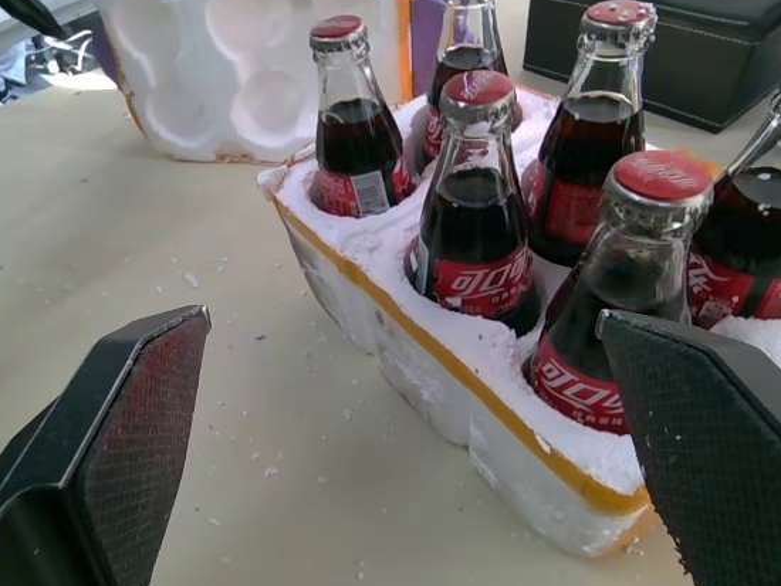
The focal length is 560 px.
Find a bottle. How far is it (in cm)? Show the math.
Location: (631, 268)
Edge pixels: (576, 264), (689, 314)
Size in pixels = sqrt((689 - 576)**2 + (314 - 264)**2) = 124 px
True size ~ 4.0 cm
Distance from the camera = focal length * true size / size in pixels = 560 * 4.0 / 124 = 18.1 cm
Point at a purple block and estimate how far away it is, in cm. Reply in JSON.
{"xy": [422, 3], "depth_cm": 45.5}
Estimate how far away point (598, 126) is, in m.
0.239
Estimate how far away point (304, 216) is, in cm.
29.2
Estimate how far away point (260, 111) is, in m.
0.486
